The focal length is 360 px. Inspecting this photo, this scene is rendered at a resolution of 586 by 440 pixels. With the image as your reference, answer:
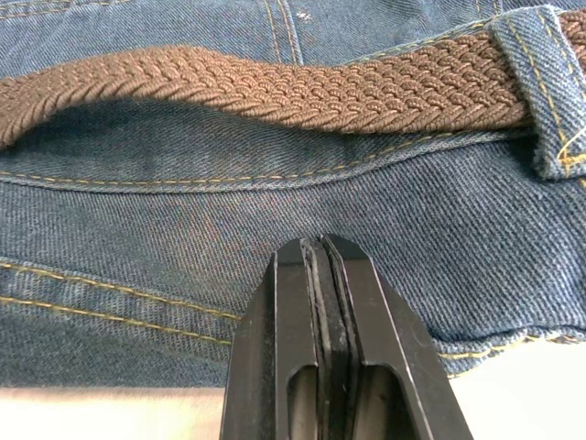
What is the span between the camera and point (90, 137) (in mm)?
113

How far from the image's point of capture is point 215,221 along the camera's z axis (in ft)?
0.341

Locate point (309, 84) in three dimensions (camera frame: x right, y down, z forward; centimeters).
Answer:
(0.5, -3.6, 10.0)

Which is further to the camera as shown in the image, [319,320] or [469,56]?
[469,56]

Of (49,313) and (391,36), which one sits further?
(391,36)

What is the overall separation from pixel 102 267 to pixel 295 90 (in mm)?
72

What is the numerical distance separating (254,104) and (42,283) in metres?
0.074

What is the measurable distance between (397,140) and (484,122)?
0.021m

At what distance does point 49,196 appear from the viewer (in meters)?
0.107

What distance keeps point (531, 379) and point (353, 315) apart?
72 millimetres

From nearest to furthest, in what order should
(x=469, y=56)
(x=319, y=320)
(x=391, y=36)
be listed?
(x=319, y=320) → (x=469, y=56) → (x=391, y=36)

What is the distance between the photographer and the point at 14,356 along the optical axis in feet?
0.312

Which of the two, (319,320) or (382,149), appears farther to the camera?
(382,149)

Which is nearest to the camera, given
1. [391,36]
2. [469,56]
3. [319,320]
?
[319,320]

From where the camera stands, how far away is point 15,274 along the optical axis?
0.313ft

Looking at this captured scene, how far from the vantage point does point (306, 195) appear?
104mm

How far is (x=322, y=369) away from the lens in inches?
2.36

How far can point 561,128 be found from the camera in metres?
0.079

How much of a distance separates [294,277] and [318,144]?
4.7 cm

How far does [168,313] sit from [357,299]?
2.10 inches

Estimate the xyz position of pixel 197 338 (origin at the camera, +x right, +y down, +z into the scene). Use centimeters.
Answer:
(-2.4, 3.3, 9.2)

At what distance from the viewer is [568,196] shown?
0.081m

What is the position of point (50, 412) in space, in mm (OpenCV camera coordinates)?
(-70, 58, 103)
